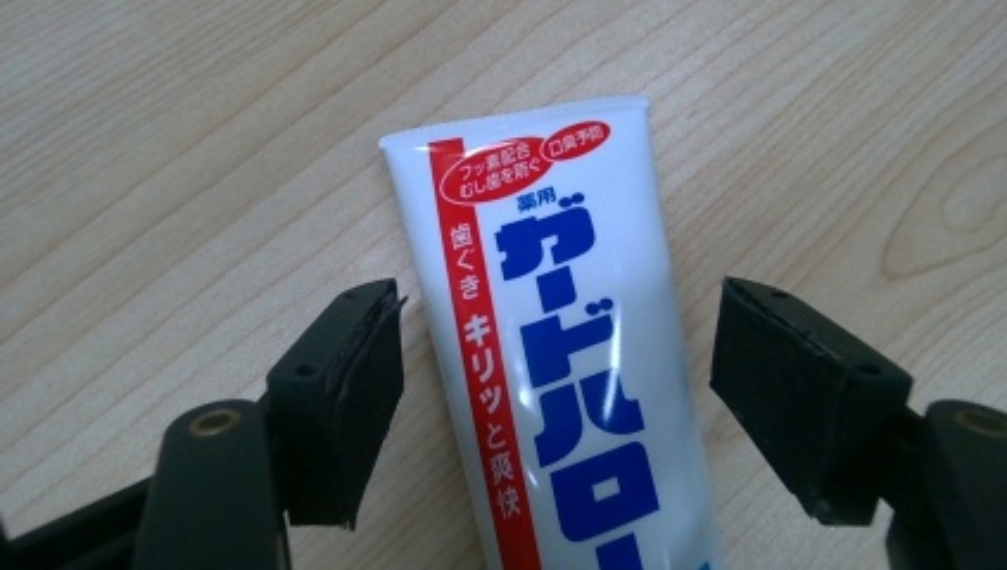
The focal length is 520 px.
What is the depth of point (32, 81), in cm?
12.4
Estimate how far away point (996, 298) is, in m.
0.12
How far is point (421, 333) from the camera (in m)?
0.12
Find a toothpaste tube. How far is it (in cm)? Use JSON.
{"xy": [526, 186], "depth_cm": 10.7}
